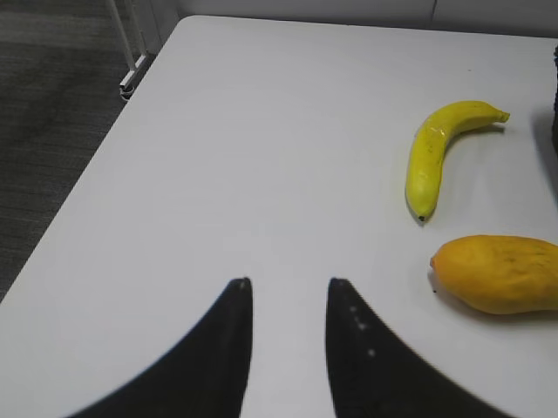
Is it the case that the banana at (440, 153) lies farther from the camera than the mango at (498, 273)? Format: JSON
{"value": true}
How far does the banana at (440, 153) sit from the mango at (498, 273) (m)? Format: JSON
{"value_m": 0.138}
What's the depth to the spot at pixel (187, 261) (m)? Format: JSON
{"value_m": 0.375}
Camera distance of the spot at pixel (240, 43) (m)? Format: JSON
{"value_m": 0.577}
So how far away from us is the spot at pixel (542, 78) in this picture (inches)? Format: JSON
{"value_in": 19.8}
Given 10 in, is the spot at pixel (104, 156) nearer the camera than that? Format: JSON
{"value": false}
